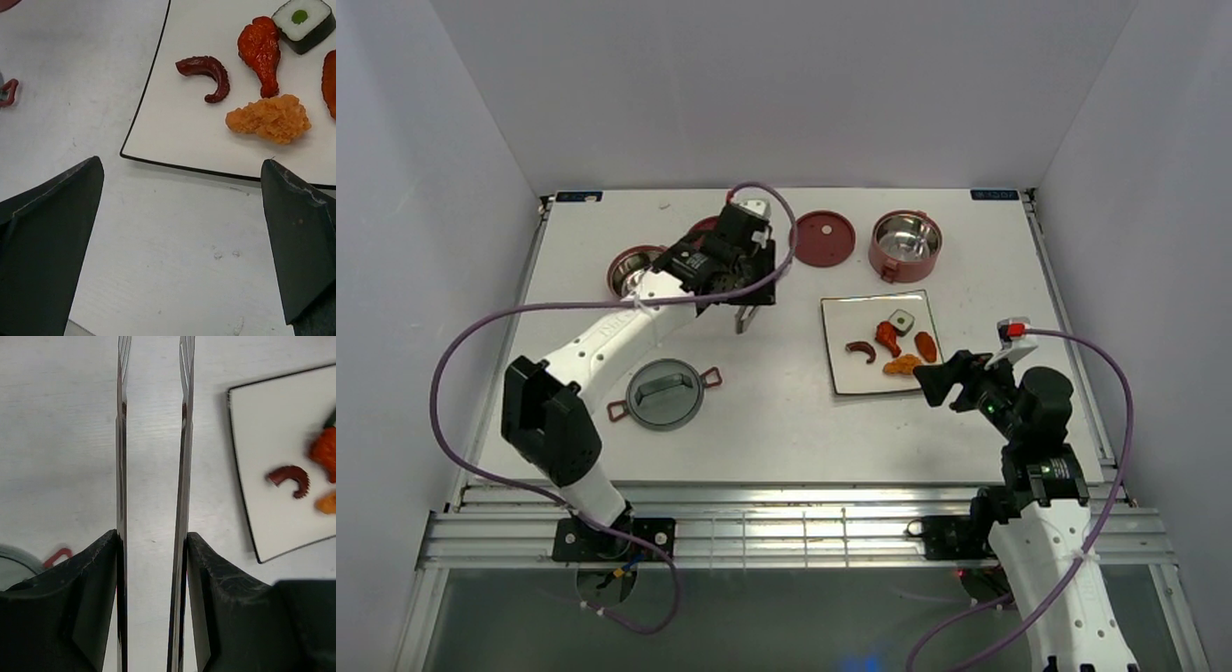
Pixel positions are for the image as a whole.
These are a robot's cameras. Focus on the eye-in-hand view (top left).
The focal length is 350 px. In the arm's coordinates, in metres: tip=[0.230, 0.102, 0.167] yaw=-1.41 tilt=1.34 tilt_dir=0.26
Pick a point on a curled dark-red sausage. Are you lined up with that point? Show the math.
Curled dark-red sausage: pixel (218, 73)
Spot straight below the gripper: (266, 224)
Error right in the image: about -0.029 m
Error up in the image: about 0.136 m
Image right, in the arm's axes = (cos(yaw), sin(yaw)) = (cos(-1.41), sin(-1.41)) = (0.160, -0.987)
Image up, in the arm's axes = (-sin(yaw), cos(yaw)) = (0.987, 0.160)
Move = error right * image right + error up * image up = -0.029 * (0.160, -0.987) + 0.136 * (0.987, 0.160) = (0.130, 0.050) m
Target = tip + move = (0.230, 0.102) + (0.130, 0.050) = (0.360, 0.152) m
Distance to move = sqrt(0.130^2 + 0.050^2) = 0.139 m
Lined up (within 0.02 m)? 0.139 >= 0.02, so no
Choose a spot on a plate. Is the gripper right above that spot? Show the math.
Plate: pixel (178, 140)
Spot straight below the gripper: (266, 224)
Error right in the image: about -0.072 m
Error up in the image: about 0.079 m
Image right, in the arm's axes = (cos(yaw), sin(yaw)) = (cos(-1.41), sin(-1.41)) = (0.160, -0.987)
Image up, in the arm's axes = (-sin(yaw), cos(yaw)) = (0.987, 0.160)
Move = error right * image right + error up * image up = -0.072 * (0.160, -0.987) + 0.079 * (0.987, 0.160) = (0.066, 0.084) m
Target = tip + move = (0.230, 0.102) + (0.066, 0.084) = (0.296, 0.186) m
Distance to move = sqrt(0.066^2 + 0.084^2) = 0.107 m
Lined up (within 0.02 m)? 0.107 >= 0.02, so no
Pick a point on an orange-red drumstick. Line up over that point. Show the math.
Orange-red drumstick: pixel (260, 53)
Spot straight below the gripper: (266, 224)
Error right in the image: about 0.015 m
Error up in the image: about 0.137 m
Image right, in the arm's axes = (cos(yaw), sin(yaw)) = (cos(-1.41), sin(-1.41)) = (0.160, -0.987)
Image up, in the arm's axes = (-sin(yaw), cos(yaw)) = (0.987, 0.160)
Move = error right * image right + error up * image up = 0.015 * (0.160, -0.987) + 0.137 * (0.987, 0.160) = (0.138, 0.007) m
Target = tip + move = (0.230, 0.102) + (0.138, 0.007) = (0.368, 0.109) m
Distance to move = sqrt(0.138^2 + 0.007^2) = 0.138 m
Lined up already (within 0.02 m)? 0.138 >= 0.02, so no
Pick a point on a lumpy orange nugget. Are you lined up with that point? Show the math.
Lumpy orange nugget: pixel (272, 120)
Spot straight below the gripper: (266, 224)
Error right in the image: about 0.021 m
Error up in the image: about 0.067 m
Image right, in the arm's axes = (cos(yaw), sin(yaw)) = (cos(-1.41), sin(-1.41)) = (0.160, -0.987)
Image up, in the arm's axes = (-sin(yaw), cos(yaw)) = (0.987, 0.160)
Move = error right * image right + error up * image up = 0.021 * (0.160, -0.987) + 0.067 * (0.987, 0.160) = (0.069, -0.010) m
Target = tip + move = (0.230, 0.102) + (0.069, -0.010) = (0.299, 0.092) m
Distance to move = sqrt(0.069^2 + (-0.010)^2) = 0.070 m
Lined up (within 0.02 m)? 0.070 >= 0.02, so no
